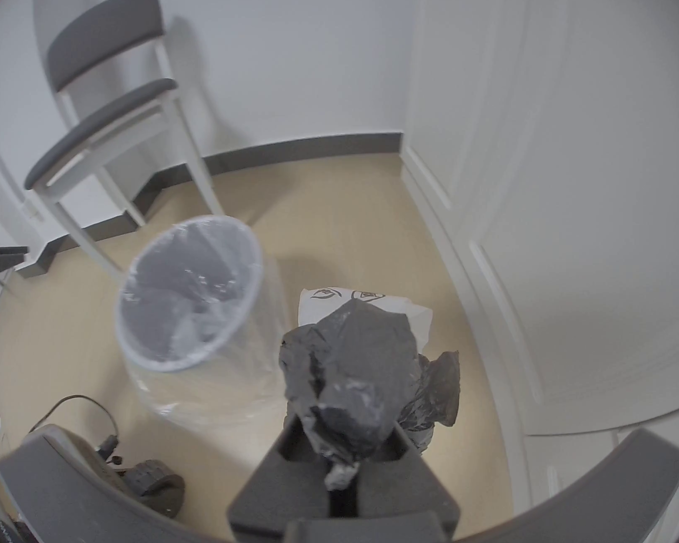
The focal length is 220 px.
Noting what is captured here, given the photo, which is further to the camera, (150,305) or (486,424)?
(486,424)

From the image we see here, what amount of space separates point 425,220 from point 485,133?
0.345m

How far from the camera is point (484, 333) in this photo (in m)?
0.369

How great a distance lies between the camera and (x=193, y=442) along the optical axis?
30.3 cm

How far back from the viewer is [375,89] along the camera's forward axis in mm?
629

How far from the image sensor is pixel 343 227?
1.989 ft

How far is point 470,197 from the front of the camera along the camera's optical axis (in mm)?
353

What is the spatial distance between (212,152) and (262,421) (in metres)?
0.954

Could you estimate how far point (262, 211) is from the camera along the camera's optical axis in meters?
0.663

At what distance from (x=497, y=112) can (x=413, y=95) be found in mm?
343

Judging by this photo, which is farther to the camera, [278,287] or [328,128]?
[328,128]

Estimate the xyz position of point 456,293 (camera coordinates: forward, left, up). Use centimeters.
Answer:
(47.4, -27.8, -5.2)

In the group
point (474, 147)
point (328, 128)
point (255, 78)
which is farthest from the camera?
point (328, 128)

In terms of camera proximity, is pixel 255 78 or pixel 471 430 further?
pixel 255 78

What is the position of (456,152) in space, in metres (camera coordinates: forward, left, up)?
(0.360, -0.234, 0.235)

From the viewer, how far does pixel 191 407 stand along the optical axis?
1.128ft

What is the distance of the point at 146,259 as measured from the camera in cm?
26.1

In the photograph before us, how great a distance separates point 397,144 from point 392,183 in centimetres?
25.3

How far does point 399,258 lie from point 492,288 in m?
0.250

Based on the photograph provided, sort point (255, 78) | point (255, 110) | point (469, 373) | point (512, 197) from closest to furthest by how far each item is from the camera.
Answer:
1. point (512, 197)
2. point (469, 373)
3. point (255, 78)
4. point (255, 110)

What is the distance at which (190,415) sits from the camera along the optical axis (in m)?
0.334

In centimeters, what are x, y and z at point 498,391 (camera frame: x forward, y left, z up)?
(32.1, -30.2, -22.8)

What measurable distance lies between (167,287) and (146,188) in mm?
785
